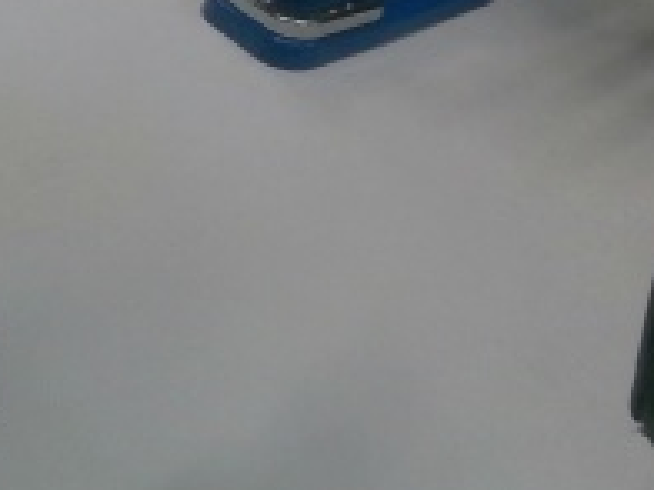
Figure out whether the point at 51,215 or the point at 41,388 is nearer the camera.
Answer: point at 41,388
What's the camera's distance to the point at 198,488 in cm?
Answer: 14.4
checking depth order, the point at 321,188 or the point at 81,318 nearer the camera?
Answer: point at 81,318
I need the actual distance from the point at 51,215 to the point at 41,388, not the on-screen one. Measure in cm.
Answer: 5.5
i need the depth for the point at 28,258
Measure in cm.
Answer: 17.6
What's the distance from my viewpoint to the point at 111,381 in cm?
Answer: 15.7
Roughly how far is the point at 198,488 from the point at 28,258 in the actual scene in cm?
Answer: 7.4
